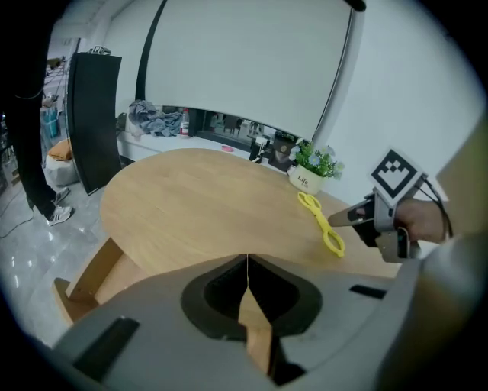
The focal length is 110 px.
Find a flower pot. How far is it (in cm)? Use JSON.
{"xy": [303, 179], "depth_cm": 38.0}
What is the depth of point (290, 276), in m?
0.063
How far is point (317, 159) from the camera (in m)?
0.314
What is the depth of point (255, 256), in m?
0.098
